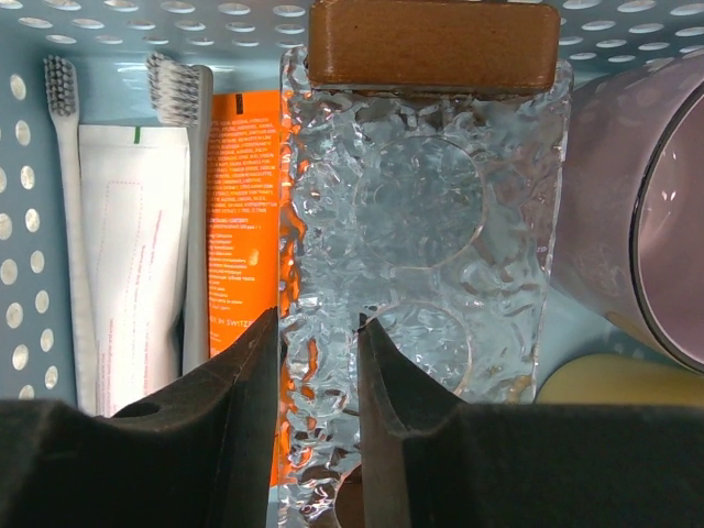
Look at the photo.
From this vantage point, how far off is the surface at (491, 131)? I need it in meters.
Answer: 0.125 meters
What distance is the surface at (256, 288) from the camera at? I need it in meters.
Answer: 0.172 meters
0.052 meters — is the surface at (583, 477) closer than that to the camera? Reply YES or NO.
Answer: YES
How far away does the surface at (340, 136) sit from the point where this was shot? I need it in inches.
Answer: 4.8 inches
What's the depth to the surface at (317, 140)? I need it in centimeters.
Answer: 12.1 centimeters
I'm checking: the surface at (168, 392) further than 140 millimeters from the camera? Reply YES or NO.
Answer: NO
